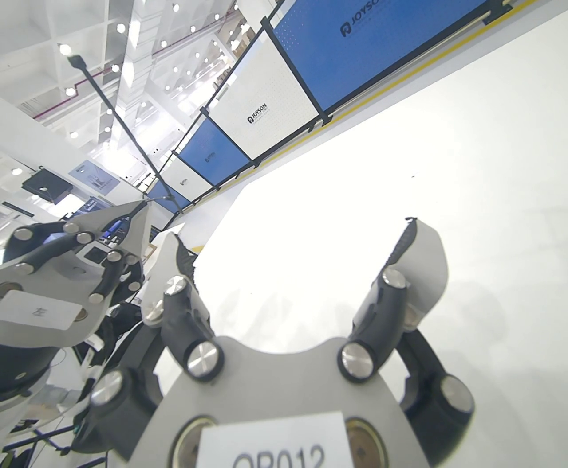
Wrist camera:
Prompt: Give me the depth of the surface at (x=273, y=111).
A) 1.7 m
B) 2.5 m
Response: B

Prompt: how far is it the surface at (x=321, y=90) to the surface at (x=435, y=340)
A) 2.6 m
B) 1.3 m
C) 9.6 m
D) 5.0 m
Response: A

Prompt: How far away does the surface at (x=178, y=66) sit from the point where this was shot?
A) 5.3 m
B) 8.6 m
C) 3.3 m
D) 13.9 m
Response: A

